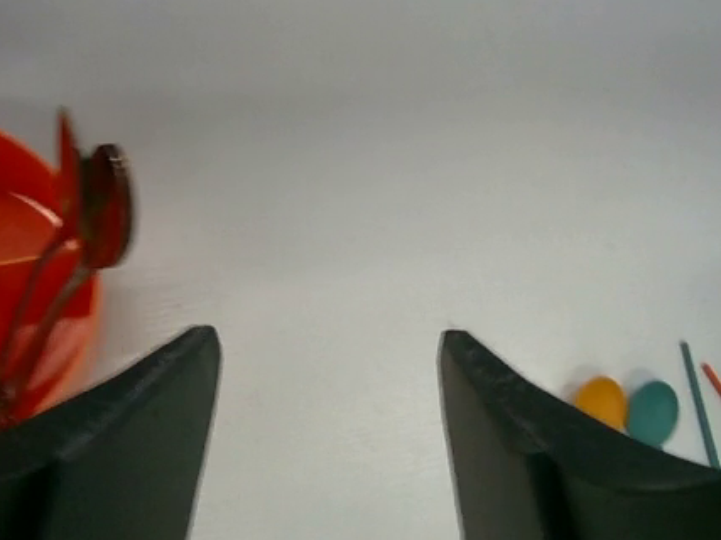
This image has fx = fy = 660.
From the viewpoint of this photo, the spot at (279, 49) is 43.2cm away.
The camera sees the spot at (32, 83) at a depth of 37.6cm.
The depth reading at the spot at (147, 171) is 38.3cm.
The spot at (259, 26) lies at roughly 43.2cm from the camera.
